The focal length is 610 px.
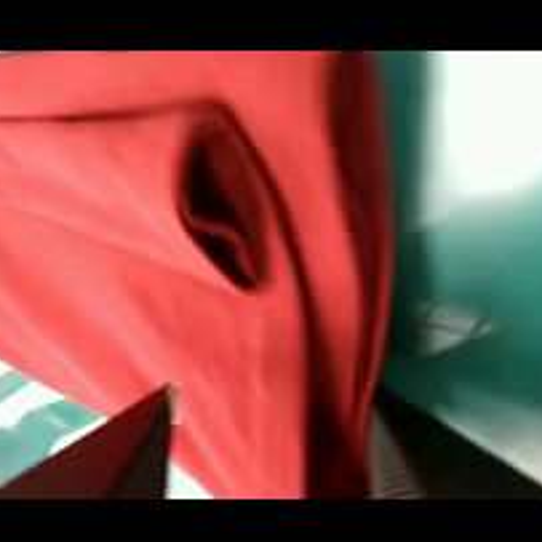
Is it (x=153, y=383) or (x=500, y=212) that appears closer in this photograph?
(x=500, y=212)

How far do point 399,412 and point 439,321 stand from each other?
38mm

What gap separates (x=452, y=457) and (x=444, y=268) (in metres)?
0.059

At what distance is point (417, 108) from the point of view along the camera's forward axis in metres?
0.149

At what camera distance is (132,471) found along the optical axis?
121 millimetres

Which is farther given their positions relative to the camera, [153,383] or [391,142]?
[153,383]

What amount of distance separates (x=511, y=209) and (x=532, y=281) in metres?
0.019

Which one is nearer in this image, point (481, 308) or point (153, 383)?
point (481, 308)

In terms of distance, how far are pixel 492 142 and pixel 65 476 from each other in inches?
4.52

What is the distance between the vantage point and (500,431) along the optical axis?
0.564 feet

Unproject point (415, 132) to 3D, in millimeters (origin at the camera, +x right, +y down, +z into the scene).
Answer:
(34, -33, 151)

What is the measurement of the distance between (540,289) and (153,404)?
9.7 centimetres

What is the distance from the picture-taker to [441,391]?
0.176 meters

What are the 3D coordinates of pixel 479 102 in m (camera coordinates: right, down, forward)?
(0.046, -0.037, 0.141)

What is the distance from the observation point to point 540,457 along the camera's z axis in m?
0.169

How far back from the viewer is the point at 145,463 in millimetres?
130

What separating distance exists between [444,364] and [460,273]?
0.028m

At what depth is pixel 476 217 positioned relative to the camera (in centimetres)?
15.2

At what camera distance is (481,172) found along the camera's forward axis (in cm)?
14.7

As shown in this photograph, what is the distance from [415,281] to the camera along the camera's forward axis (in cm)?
16.7

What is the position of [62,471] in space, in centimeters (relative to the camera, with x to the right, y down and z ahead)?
(-3.9, 3.7, 11.0)
